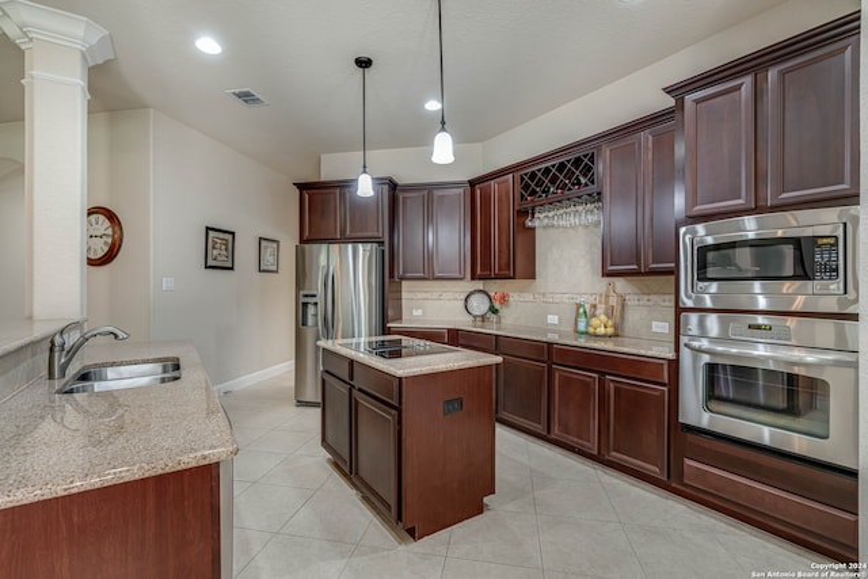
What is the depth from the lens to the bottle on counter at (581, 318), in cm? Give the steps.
Edge pixels: (582, 302), (581, 334)
Physical size across the view: about 26.4 cm
Size in the image = sqrt((582 - 581)^2 + (334 - 302)^2) = 32 px
Focal length: about 390 px
Distance from the camera = focal length * physical size / size in the image = 390 * 26.4 / 32 = 321.8 cm
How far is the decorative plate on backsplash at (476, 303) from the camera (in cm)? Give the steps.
Edge pixels: (463, 303), (492, 303)
Physical size across the view: about 31.1 cm
Size in the image = 492 - 463 = 29 px
Distance from the camera = focal length * physical size / size in the image = 390 * 31.1 / 29 = 418.2 cm
